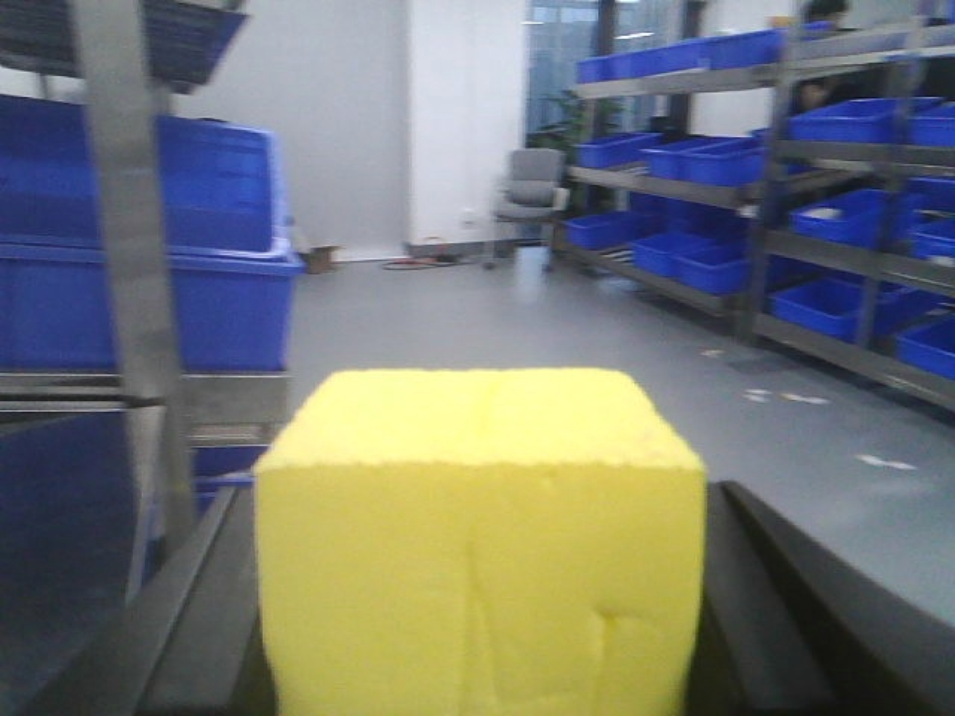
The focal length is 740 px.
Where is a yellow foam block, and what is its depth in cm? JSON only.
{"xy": [478, 552], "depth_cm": 7.7}
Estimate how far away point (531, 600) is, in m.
0.079
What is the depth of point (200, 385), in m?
0.936
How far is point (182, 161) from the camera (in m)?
1.240
